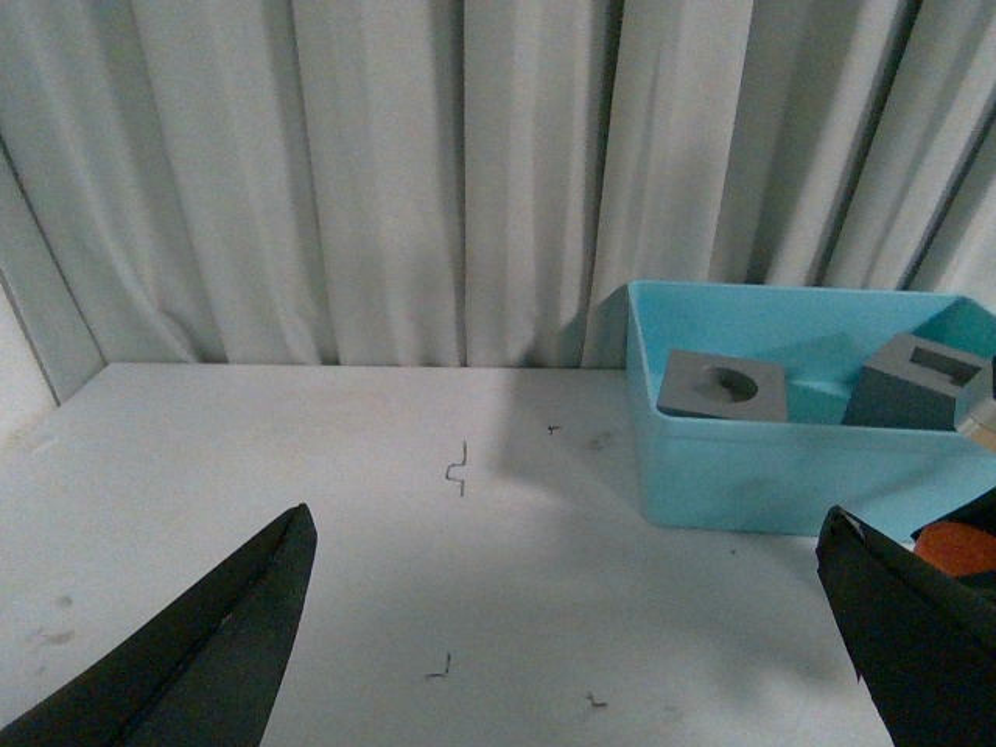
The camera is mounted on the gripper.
What is the distance that the fingertips are from the box at pixel (778, 458) (m)? Number only.
=> 0.356
Work out how much the end effector should move sideways and vertically to point at the cylinder at pixel (953, 548). [m] Number only. Use signs: + is right and up.
=> [0.233, -0.169]
What distance separates the cylinder at pixel (953, 548) from the camera (m)? Number only.
=> 0.325
